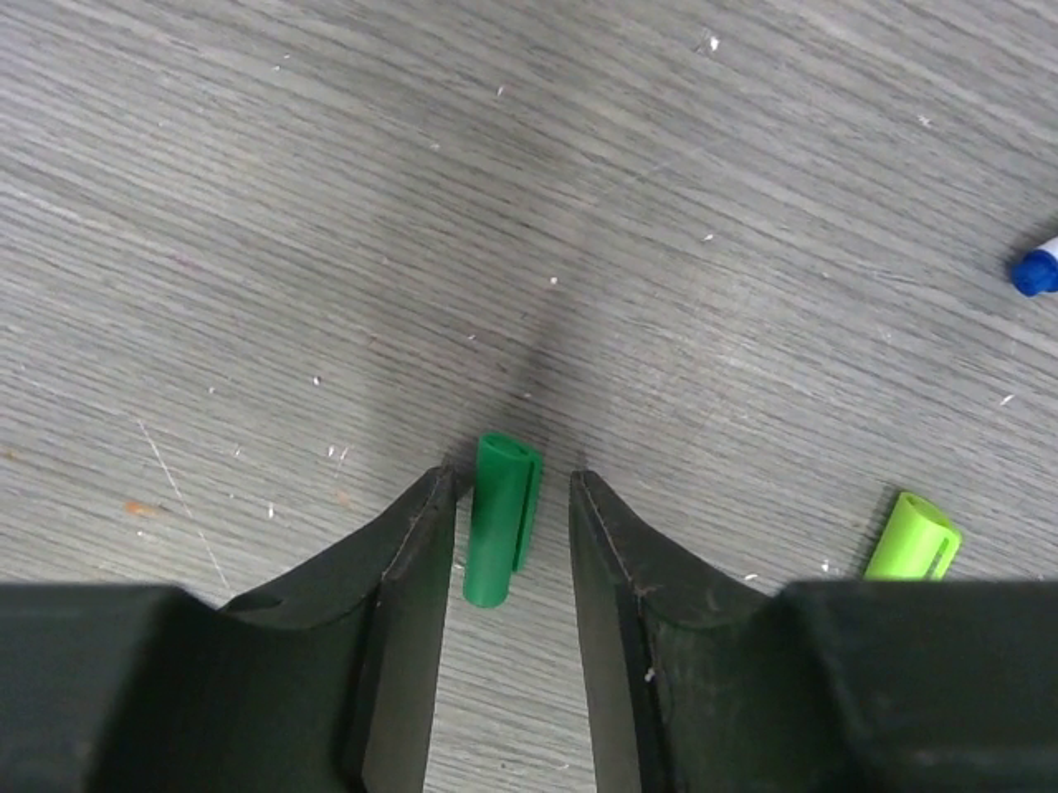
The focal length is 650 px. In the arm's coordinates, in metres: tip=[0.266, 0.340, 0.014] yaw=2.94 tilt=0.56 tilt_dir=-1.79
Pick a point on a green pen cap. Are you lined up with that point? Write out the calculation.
Green pen cap: at (508, 474)
Spot straight below the gripper: (510, 481)
Offset right in the picture ≈ -0.001 m
Offset up in the picture ≈ 0.004 m
Picture right, in the arm's axes = (cos(yaw), sin(yaw)) = (cos(2.94), sin(2.94)) = (-0.980, 0.200)
Picture up, in the arm's axes = (-sin(yaw), cos(yaw)) = (-0.200, -0.980)
Move = offset right × picture right + offset up × picture up = -0.001 × (-0.980, 0.200) + 0.004 × (-0.200, -0.980) = (0.000, -0.004) m
New position = tip + move = (0.266, 0.340) + (0.000, -0.004) = (0.266, 0.336) m
Distance to move = √(0.000² + (-0.004)²) = 0.004 m
Lined up (within 0.02 m)? 0.004 < 0.02, so yes
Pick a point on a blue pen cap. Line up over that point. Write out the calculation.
Blue pen cap: at (1034, 276)
Spot straight below the gripper: (510, 481)
Offset right in the picture ≈ 0.107 m
Offset up in the picture ≈ 0.047 m
Picture right, in the arm's axes = (cos(yaw), sin(yaw)) = (cos(2.94), sin(2.94)) = (-0.980, 0.200)
Picture up, in the arm's axes = (-sin(yaw), cos(yaw)) = (-0.200, -0.980)
Move = offset right × picture right + offset up × picture up = 0.107 × (-0.980, 0.200) + 0.047 × (-0.200, -0.980) = (-0.114, -0.025) m
New position = tip + move = (0.266, 0.340) + (-0.114, -0.025) = (0.152, 0.315) m
Distance to move = √((-0.114)² + (-0.025)²) = 0.117 m
Lined up before the move (within 0.02 m)? 0.117 ≥ 0.02, so no
